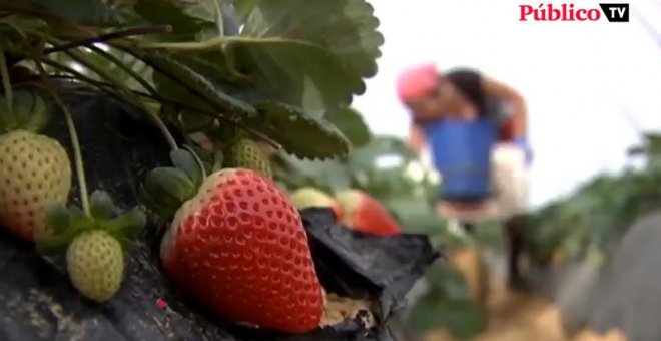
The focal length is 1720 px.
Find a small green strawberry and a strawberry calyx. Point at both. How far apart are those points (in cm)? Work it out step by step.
Small green strawberry: at (92, 244), depth ≈ 42.4 cm
Strawberry calyx: at (93, 221), depth ≈ 42.9 cm
Offset in the image plane ≈ 0.6 cm
Depth offset = 42.9 − 42.4 = 0.5 cm
Straight-line distance = √(offset in the image plane² + depth offset²) = √(0.6² + 0.5²) = 0.8 cm
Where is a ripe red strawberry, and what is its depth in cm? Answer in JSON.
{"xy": [245, 253], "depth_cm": 45.5}
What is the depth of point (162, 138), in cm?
50.4
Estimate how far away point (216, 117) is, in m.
0.503
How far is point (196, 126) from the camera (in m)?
0.513
